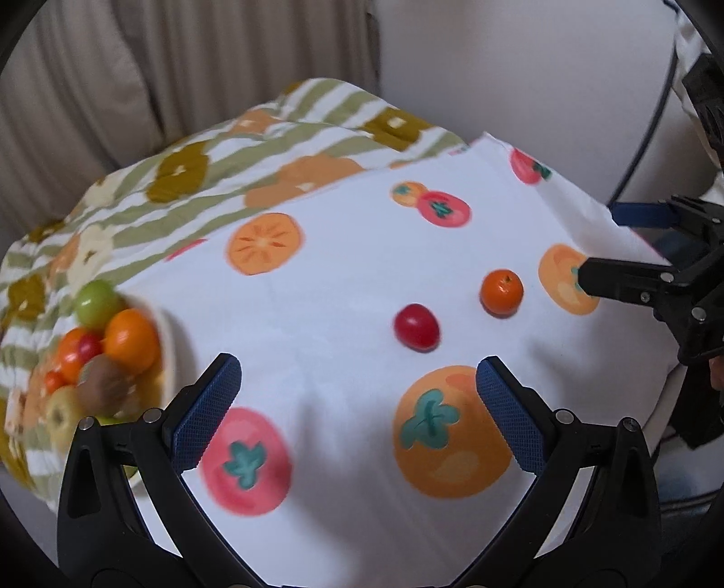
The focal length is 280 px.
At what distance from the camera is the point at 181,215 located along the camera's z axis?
60.0cm

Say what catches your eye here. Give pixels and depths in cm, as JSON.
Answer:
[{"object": "small red fruit", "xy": [416, 327], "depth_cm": 18.8}, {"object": "bowl", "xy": [169, 348], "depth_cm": 17.0}, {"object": "small orange mandarin", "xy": [501, 291], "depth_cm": 19.5}, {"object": "white fruit-print cloth", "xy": [343, 290], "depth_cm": 23.4}]

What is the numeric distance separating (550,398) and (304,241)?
262mm

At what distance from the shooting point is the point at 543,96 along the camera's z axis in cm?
52.2

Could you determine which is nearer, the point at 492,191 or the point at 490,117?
the point at 492,191

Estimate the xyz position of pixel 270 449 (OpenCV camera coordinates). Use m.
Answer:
(-0.062, 0.120, 0.158)

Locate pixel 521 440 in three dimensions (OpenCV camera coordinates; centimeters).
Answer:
(5.2, 5.2, 6.7)

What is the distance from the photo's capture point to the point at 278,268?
0.25m

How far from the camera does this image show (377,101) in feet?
2.72

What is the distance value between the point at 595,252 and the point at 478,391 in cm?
25.6

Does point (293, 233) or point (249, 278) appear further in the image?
point (293, 233)

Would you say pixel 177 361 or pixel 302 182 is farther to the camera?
pixel 302 182

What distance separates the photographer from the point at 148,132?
728 millimetres

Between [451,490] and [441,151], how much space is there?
0.68 meters

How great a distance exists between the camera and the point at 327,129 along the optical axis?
70.5 cm

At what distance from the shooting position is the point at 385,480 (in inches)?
5.68

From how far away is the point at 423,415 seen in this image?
6.69 inches

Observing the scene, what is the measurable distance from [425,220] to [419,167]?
0.11 metres
